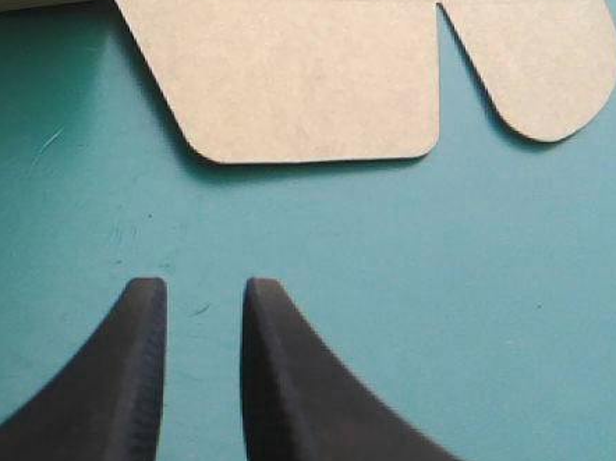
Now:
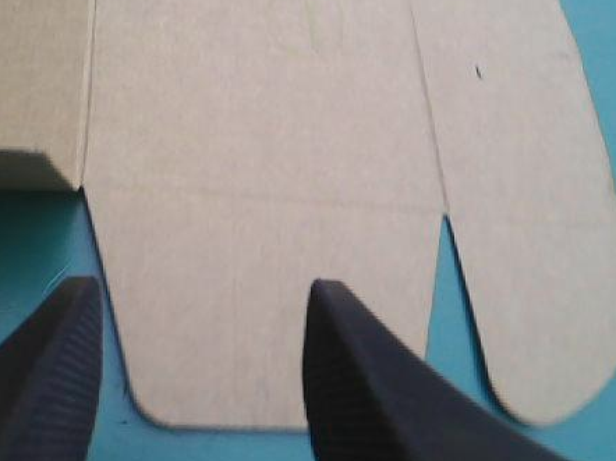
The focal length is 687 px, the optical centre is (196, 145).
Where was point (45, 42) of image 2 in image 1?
out of view
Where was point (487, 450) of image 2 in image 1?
on the gripper
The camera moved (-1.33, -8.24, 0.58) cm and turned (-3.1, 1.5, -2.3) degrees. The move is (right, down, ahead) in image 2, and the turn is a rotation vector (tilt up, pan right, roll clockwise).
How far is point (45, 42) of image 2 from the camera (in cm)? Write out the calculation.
Match in image 1: out of view, so can't triangulate
Estimated depth ≈ 36.0 cm
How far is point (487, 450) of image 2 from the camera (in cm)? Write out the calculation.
Match in image 1: it moves with the camera, so can't triangulate
Estimated depth ≈ 7.1 cm
